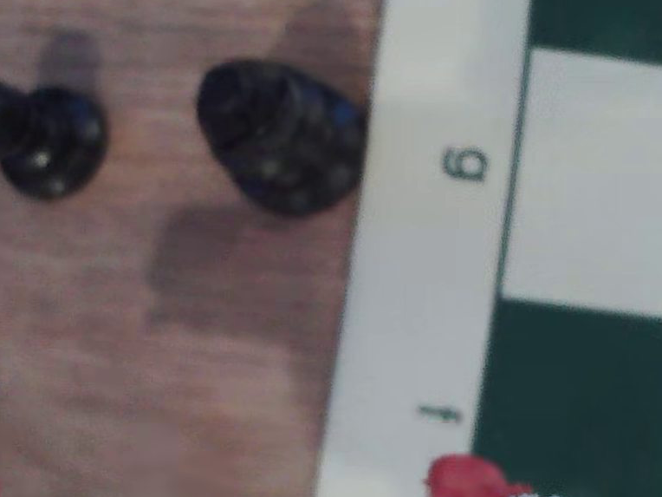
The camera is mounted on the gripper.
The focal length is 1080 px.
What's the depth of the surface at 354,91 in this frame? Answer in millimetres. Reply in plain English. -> The distance between the lens and the surface at 354,91 is 162 millimetres.
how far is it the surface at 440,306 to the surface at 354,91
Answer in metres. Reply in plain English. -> The direct distance between the surface at 440,306 and the surface at 354,91 works out to 0.035 metres.
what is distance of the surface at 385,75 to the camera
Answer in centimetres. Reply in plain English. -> In this image, the depth of the surface at 385,75 is roughly 16.0 centimetres.
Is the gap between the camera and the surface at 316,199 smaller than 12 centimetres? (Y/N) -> N
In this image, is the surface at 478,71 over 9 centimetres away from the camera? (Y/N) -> Y
